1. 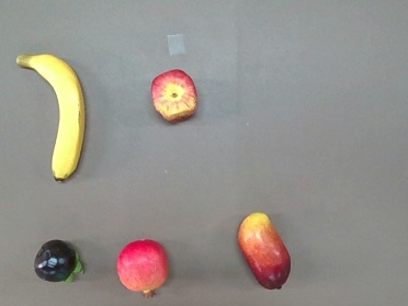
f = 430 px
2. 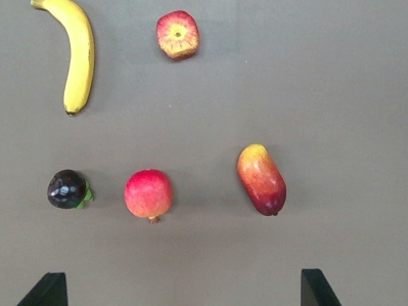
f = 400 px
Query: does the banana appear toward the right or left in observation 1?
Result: left
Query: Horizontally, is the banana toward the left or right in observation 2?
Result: left
